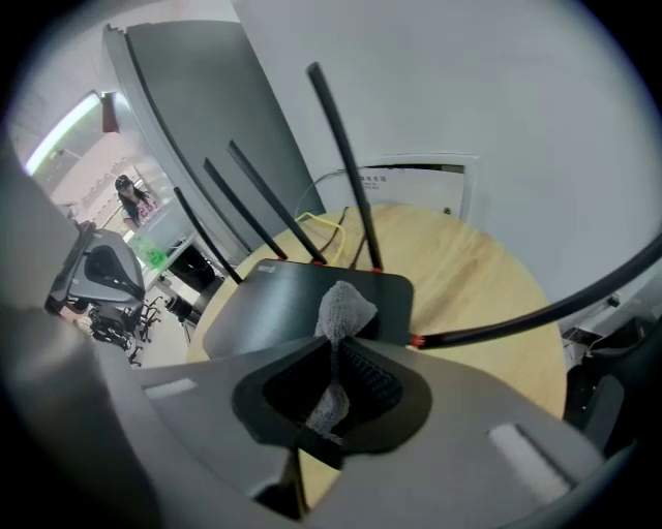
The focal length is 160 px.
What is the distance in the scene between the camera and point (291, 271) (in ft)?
0.70

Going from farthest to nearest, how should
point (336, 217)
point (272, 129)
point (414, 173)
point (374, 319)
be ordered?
1. point (272, 129)
2. point (336, 217)
3. point (414, 173)
4. point (374, 319)

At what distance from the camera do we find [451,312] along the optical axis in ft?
0.47

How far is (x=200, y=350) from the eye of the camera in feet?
0.71

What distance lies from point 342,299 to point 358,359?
0.04 metres

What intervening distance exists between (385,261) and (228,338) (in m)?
0.24

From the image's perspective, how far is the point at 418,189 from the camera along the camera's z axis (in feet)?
0.88

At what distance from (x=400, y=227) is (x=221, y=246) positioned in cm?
43.9

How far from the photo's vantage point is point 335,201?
470 mm

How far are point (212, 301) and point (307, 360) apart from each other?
35.4 cm

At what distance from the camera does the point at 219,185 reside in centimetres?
17.9

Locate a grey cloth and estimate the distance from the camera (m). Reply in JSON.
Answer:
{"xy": [342, 308], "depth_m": 0.109}

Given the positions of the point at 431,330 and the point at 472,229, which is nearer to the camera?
the point at 431,330

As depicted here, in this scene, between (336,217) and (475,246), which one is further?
(336,217)

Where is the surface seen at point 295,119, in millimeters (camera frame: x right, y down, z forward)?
(-98, -372, 321)

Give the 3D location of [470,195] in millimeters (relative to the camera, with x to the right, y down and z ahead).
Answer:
(256, -121, 222)

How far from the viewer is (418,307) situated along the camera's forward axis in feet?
0.53

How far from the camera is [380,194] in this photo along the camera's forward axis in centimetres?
34.2
